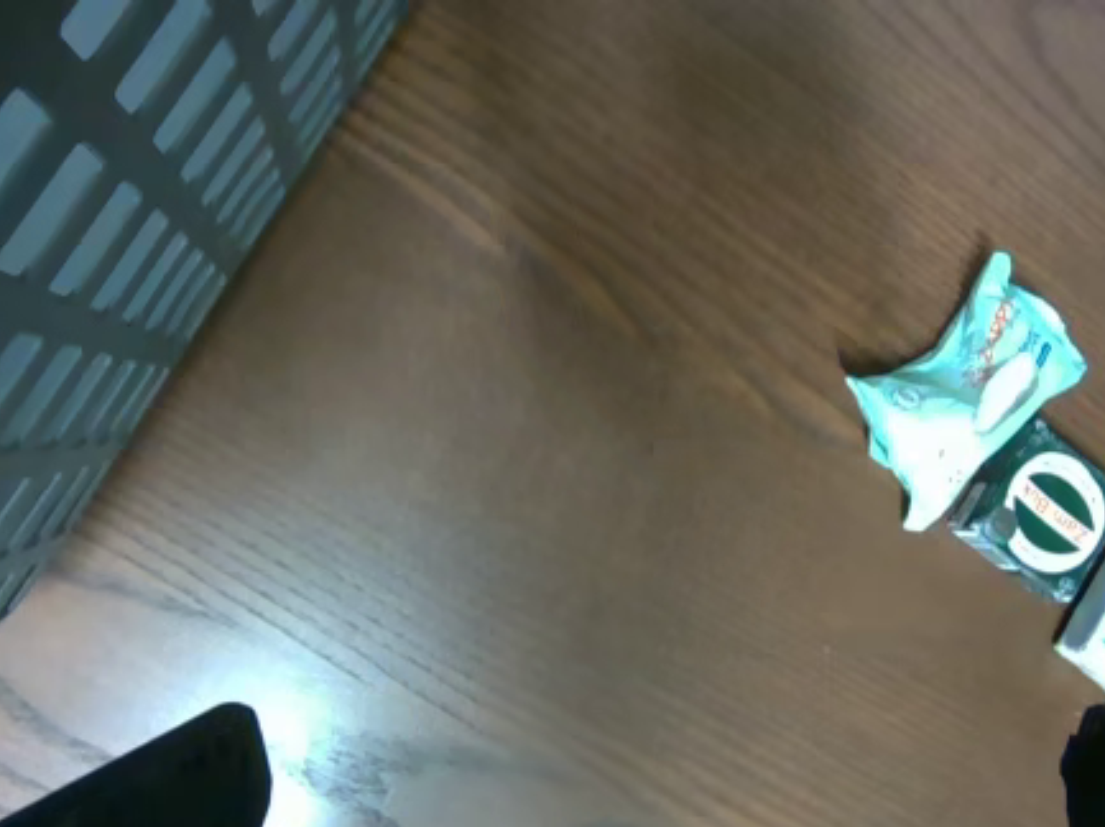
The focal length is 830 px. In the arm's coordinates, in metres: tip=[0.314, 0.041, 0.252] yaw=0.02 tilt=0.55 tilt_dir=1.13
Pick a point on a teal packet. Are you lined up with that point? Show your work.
Teal packet: at (955, 399)
Where the gripper would land: (491, 560)
Error right in the picture ≈ 0.197 m
Error up in the picture ≈ 0.070 m
Picture right, in the arm's axes = (cos(yaw), sin(yaw)) = (cos(0.02), sin(0.02)) = (1.000, 0.020)
Picture up, in the arm's axes = (-sin(yaw), cos(yaw)) = (-0.020, 1.000)
Move = error right * picture right + error up * picture up = 0.197 * (1.000, 0.020) + 0.070 * (-0.020, 1.000) = (0.196, 0.074) m
Target = tip + move = (0.314, 0.041) + (0.196, 0.074) = (0.510, 0.115) m
Length of the move = sqrt(0.196^2 + 0.074^2) = 0.210 m
Lined up (within 0.02 m)? 0.210 >= 0.02, so no
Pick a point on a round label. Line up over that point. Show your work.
Round label: at (1052, 496)
Where the gripper would land: (491, 560)
Error right in the picture ≈ 0.252 m
Error up in the picture ≈ 0.028 m
Picture right, in the arm's axes = (cos(yaw), sin(yaw)) = (cos(0.02), sin(0.02)) = (1.000, 0.020)
Picture up, in the arm's axes = (-sin(yaw), cos(yaw)) = (-0.020, 1.000)
Move = error right * picture right + error up * picture up = 0.252 * (1.000, 0.020) + 0.028 * (-0.020, 1.000) = (0.251, 0.033) m
Target = tip + move = (0.314, 0.041) + (0.251, 0.033) = (0.565, 0.074) m
Length of the move = sqrt(0.251^2 + 0.033^2) = 0.253 m
Already lined up (within 0.02 m)? 0.253 >= 0.02, so no
